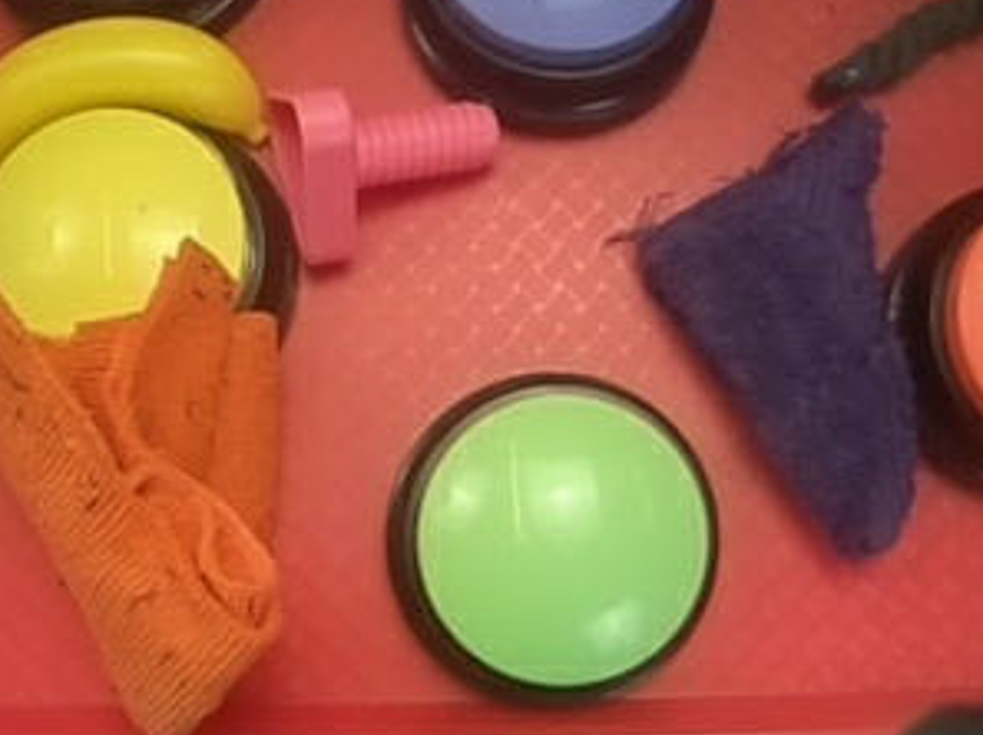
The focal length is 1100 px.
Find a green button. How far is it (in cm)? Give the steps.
Pixel: (557, 538)
Edges: (388, 539), (716, 539)
Size in the image = 716 - 388 = 328 px
Actual size ~ 8.3 cm
Depth = focal length * actual size / size in the image = 1100 * 8.3 / 328 = 27.8 cm
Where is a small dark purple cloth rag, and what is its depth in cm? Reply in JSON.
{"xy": [795, 312], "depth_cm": 28.2}
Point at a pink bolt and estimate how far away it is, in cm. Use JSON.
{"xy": [372, 150], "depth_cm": 28.7}
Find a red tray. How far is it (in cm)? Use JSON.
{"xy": [455, 726], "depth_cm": 29.1}
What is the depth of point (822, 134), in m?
0.292
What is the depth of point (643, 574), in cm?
26.8
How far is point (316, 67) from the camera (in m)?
0.311
